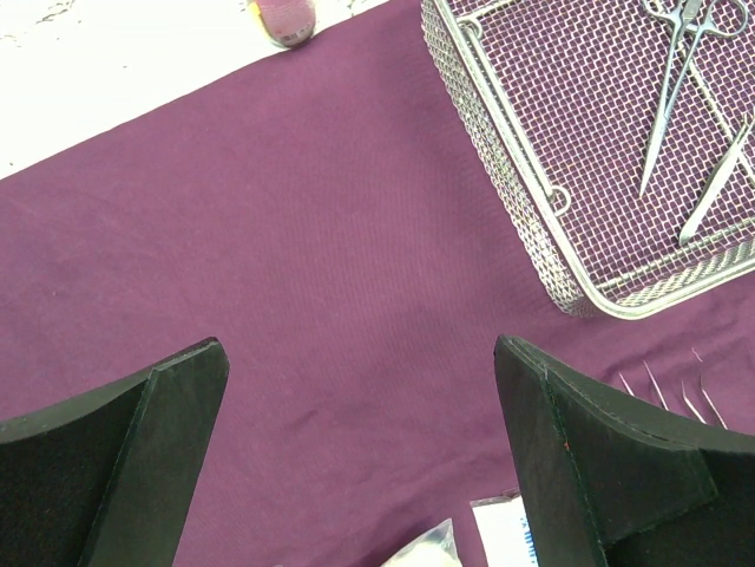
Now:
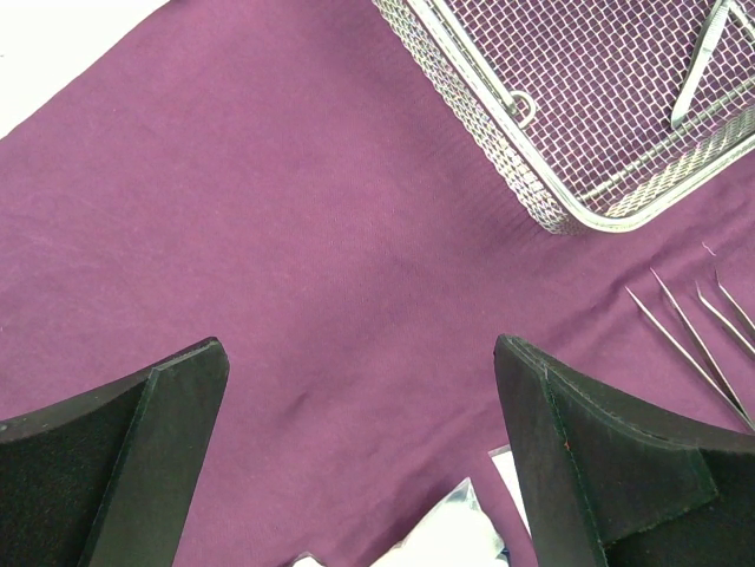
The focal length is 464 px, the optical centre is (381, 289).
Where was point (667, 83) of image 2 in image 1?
[680, 207]
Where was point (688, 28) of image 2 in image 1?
[703, 167]
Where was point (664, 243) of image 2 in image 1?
[659, 342]
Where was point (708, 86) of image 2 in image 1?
[714, 217]
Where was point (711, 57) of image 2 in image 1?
[719, 194]
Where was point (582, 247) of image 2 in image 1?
[586, 330]
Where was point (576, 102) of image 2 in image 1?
[601, 206]
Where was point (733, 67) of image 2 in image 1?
[736, 206]
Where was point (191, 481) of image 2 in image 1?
on the gripper
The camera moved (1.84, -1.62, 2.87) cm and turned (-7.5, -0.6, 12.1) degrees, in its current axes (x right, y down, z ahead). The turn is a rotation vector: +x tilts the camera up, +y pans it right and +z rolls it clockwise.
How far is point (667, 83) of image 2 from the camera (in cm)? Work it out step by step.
Match in image 1: (680, 207)
Lens distortion: small
Corrected for the turn = (680, 207) rotated by (7.5, 0.6, -12.1) degrees = (668, 77)
Shift in y = 77 - 83 = -6 px, too small to triangulate
Estimated depth ≈ 26.3 cm
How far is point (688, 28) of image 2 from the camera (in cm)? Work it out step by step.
Match in image 1: (703, 167)
Lens distortion: small
Corrected for the turn = (703, 167) rotated by (7.5, 0.6, -12.1) degrees = (687, 28)
Shift in x = 687 - 688 = -1 px, too small to triangulate
Estimated depth ≈ 26.2 cm
